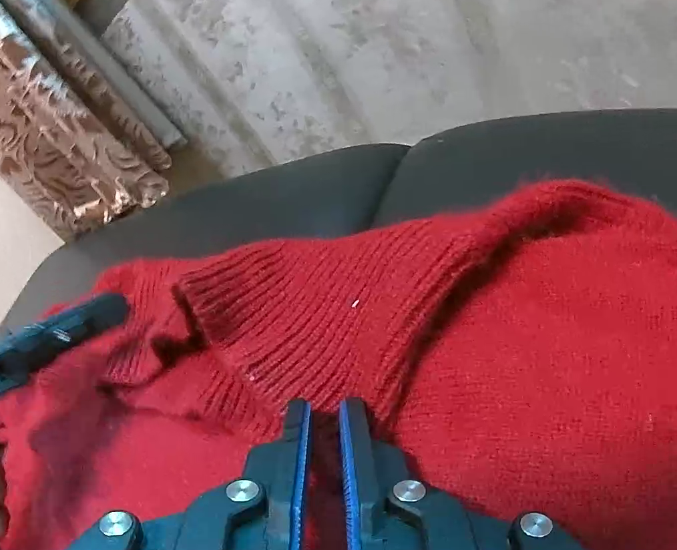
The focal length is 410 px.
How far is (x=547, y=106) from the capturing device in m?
0.329

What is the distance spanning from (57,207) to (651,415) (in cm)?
76.3

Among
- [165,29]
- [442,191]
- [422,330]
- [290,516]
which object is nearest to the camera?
[290,516]

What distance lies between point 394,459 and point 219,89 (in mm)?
523

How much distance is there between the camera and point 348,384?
12.7cm

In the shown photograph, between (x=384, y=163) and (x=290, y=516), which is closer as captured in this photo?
(x=290, y=516)

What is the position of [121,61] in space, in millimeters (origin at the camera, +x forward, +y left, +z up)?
(489, 319, 324)

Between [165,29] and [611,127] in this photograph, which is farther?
[165,29]

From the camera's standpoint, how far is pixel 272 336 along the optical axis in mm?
147

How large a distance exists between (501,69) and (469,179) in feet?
0.652

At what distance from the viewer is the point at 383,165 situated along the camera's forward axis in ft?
0.849

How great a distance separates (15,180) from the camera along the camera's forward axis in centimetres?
53.7

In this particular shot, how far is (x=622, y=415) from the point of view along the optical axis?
0.088 meters

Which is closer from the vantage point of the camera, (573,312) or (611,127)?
(573,312)

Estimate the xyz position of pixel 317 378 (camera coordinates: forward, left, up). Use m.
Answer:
(0.131, 0.007, -0.034)

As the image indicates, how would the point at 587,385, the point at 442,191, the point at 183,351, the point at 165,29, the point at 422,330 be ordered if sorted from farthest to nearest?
the point at 165,29 > the point at 442,191 > the point at 183,351 > the point at 422,330 > the point at 587,385

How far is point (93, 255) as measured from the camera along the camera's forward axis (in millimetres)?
493

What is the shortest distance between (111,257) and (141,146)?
156mm

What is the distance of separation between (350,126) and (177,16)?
259 millimetres

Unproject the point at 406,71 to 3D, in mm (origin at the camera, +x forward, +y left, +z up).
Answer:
(372, -69, 205)

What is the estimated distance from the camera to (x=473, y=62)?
1.086 feet

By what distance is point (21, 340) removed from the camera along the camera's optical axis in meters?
0.148

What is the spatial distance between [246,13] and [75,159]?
0.330 metres
